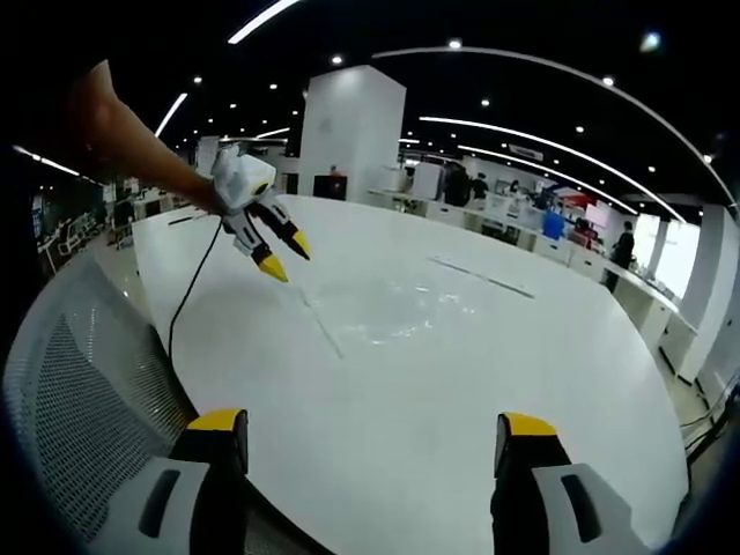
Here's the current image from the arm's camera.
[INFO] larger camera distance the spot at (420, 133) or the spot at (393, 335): the spot at (420, 133)
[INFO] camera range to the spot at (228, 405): 0.18 m
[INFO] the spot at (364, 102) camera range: 2.09 m
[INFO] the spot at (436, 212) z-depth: 2.25 m
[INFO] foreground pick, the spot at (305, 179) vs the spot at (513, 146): the spot at (305, 179)
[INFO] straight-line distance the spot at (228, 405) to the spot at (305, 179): 3.22 m
